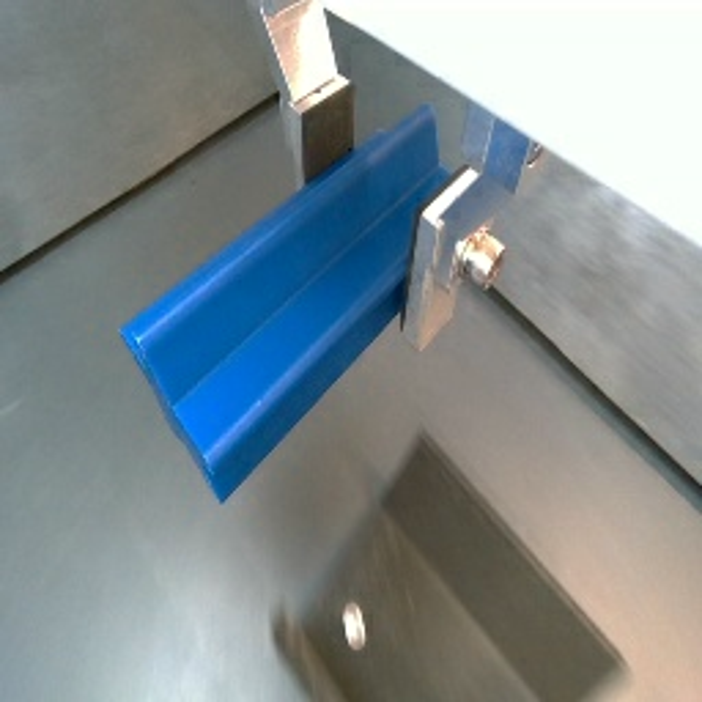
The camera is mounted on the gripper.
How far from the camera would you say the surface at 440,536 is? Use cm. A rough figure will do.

The camera is 22 cm from the surface at 440,536.

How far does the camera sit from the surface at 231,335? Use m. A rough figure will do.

Maybe 0.12 m.

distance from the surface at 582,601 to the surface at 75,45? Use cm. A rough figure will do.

Just about 41 cm.

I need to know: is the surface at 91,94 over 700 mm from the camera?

No.

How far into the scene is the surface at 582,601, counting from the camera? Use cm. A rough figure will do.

It's 24 cm away.

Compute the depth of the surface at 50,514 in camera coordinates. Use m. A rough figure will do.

Depth: 0.23 m.

